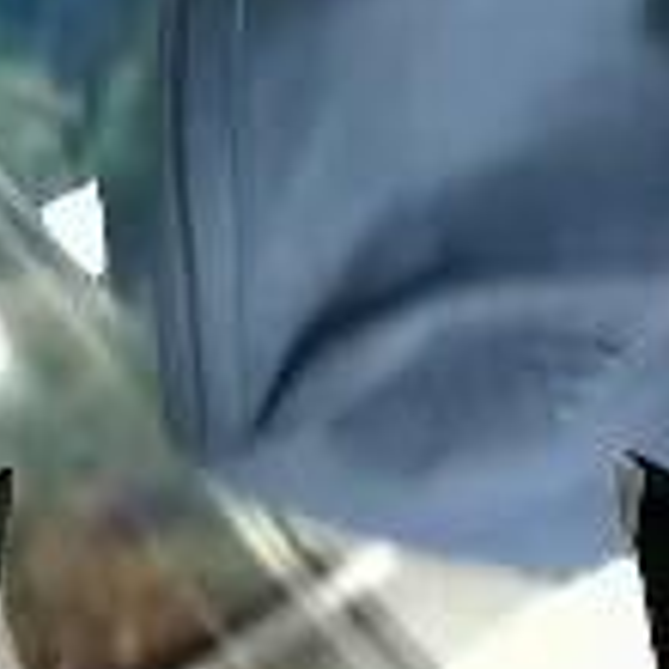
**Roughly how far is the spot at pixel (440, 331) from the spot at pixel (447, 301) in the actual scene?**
0.6 centimeters

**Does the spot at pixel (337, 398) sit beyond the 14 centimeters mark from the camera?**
yep

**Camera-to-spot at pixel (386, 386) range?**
27.3 centimeters

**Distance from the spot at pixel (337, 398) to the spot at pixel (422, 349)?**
1.9 centimeters

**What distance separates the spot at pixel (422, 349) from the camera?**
27.3 centimeters

